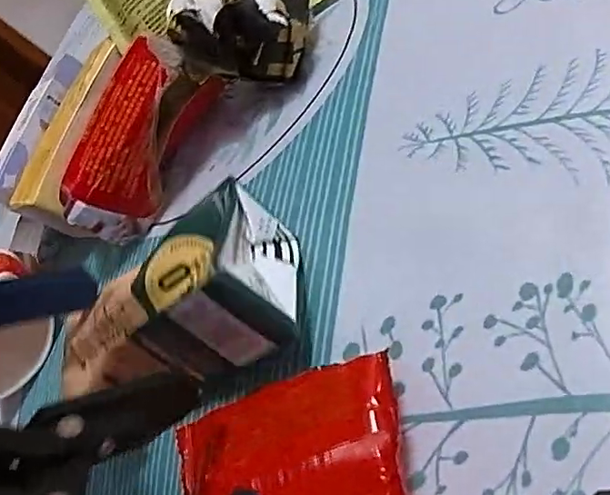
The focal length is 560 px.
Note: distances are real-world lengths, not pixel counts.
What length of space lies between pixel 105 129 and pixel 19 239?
15.4 cm

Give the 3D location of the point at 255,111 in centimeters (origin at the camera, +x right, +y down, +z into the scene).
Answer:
(-2.7, -6.9, 27.8)

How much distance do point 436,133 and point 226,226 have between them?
85 mm

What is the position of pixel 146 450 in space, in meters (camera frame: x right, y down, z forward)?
(-0.071, 0.083, 0.221)

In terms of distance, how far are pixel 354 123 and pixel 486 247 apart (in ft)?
0.294

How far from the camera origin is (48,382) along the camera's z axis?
0.965 ft

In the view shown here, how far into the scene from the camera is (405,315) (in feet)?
0.579

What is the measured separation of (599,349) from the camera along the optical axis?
135 millimetres

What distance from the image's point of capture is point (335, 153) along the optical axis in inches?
9.03

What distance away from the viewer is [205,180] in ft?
0.903

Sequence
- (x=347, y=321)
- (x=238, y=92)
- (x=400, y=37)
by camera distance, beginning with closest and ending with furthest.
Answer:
(x=347, y=321) → (x=400, y=37) → (x=238, y=92)

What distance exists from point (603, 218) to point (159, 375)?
0.143m

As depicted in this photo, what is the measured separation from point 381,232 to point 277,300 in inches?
1.77

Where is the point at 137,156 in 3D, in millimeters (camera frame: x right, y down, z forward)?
(-82, -46, 262)

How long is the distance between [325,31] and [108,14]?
14.1 cm

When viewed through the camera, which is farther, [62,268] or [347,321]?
[62,268]

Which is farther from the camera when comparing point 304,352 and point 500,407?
point 304,352

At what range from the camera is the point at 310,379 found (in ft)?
0.568

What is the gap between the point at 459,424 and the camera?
0.150 m

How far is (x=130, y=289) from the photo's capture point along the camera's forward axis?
8.02 inches

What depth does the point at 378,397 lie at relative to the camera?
15.5 centimetres

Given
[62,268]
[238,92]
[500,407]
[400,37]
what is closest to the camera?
[500,407]

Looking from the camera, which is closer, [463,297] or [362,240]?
[463,297]
